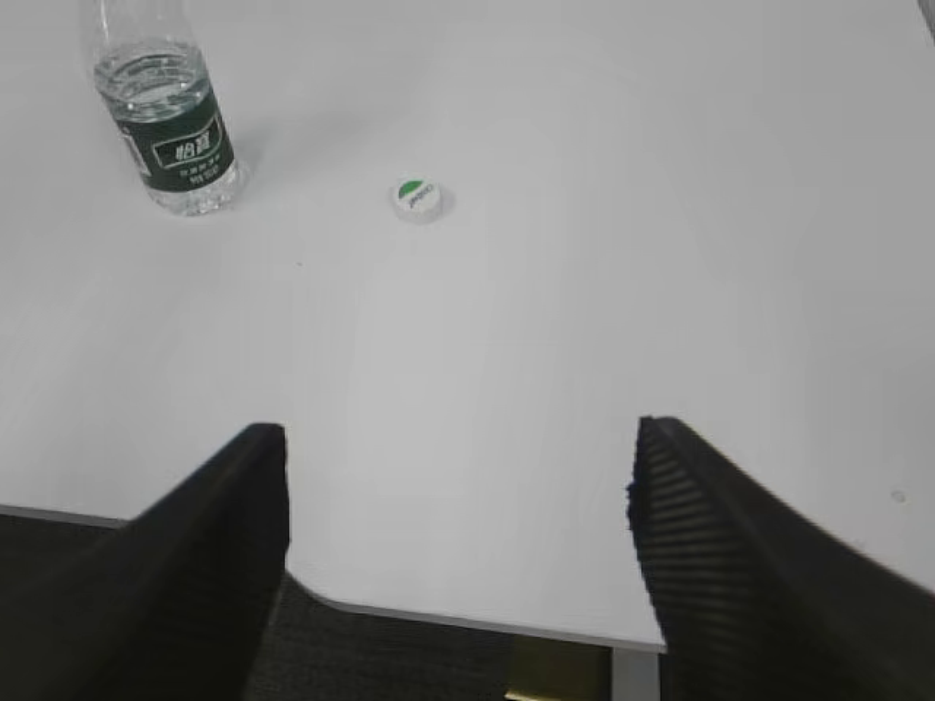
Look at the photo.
If the white cap at (417, 197) were pushed directly away from the bottle at (143, 57), would it move to the right or left in the image? right
Is the x-value of the white cap at (417, 197) larger than that of the bottle at (143, 57) in the image? yes
